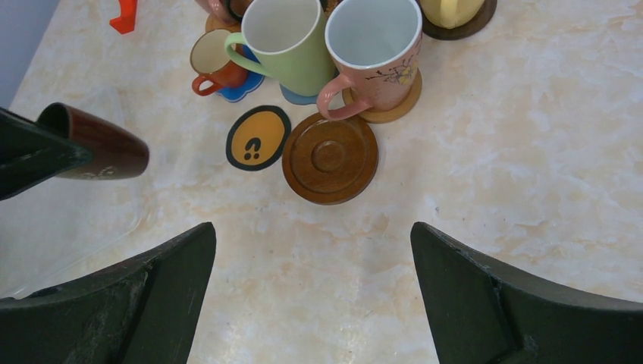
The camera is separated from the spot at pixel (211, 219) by 398 millimetres.
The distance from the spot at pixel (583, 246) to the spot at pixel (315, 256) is 247 millimetres.
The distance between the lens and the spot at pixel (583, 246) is 285 millimetres.
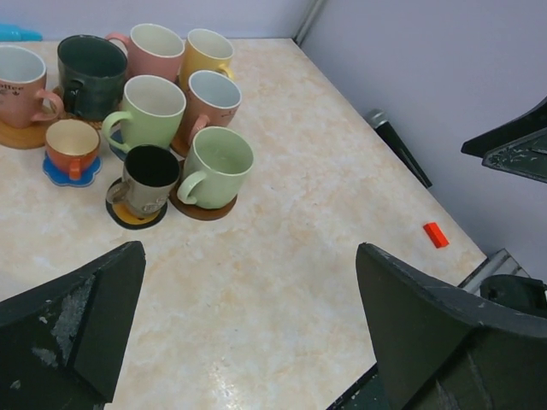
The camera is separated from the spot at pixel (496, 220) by 819 millimetres.
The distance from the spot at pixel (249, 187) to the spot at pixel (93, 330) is 512 millimetres.
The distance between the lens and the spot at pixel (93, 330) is 98 millimetres.
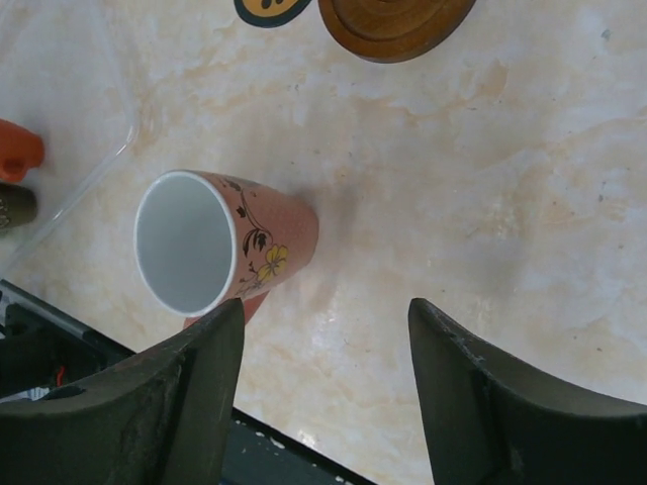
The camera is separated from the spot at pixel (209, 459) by 108 millimetres.
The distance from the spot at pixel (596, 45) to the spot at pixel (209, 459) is 256 millimetres.
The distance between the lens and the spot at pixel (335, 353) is 317 millimetres.
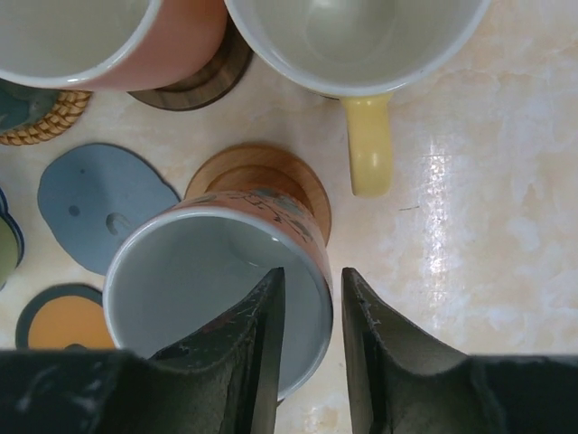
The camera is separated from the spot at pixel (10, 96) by 190 millimetres.
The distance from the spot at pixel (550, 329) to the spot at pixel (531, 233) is 71 millimetres.
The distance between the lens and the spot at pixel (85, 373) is 34 millimetres.
